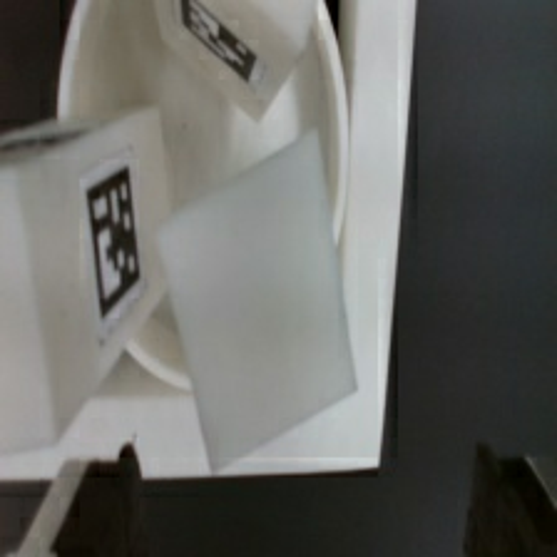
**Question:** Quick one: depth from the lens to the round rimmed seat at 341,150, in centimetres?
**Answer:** It's roughly 14.1 cm from the lens.

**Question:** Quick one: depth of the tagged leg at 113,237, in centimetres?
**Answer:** It's roughly 10.7 cm from the lens.

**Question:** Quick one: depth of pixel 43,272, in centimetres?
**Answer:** It's roughly 8.3 cm from the lens.

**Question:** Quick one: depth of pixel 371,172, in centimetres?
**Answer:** It's roughly 14.2 cm from the lens.

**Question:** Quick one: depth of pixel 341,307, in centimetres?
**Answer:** It's roughly 8.6 cm from the lens.

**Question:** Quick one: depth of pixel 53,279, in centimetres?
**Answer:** It's roughly 8.5 cm from the lens.

